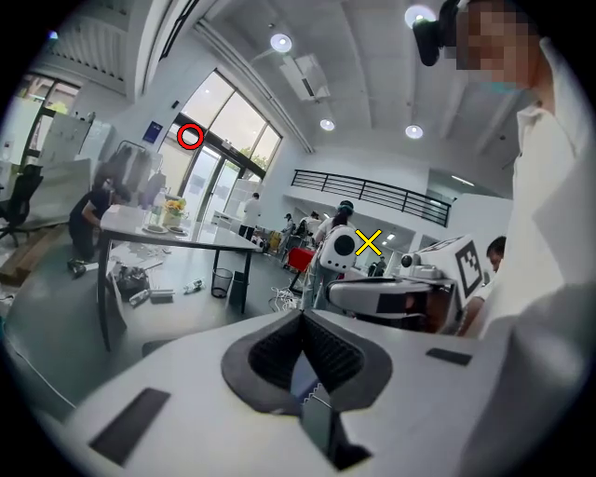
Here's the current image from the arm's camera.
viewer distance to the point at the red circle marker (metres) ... 2.65
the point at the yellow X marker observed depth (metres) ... 6.59
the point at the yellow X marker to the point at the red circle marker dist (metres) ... 7.93
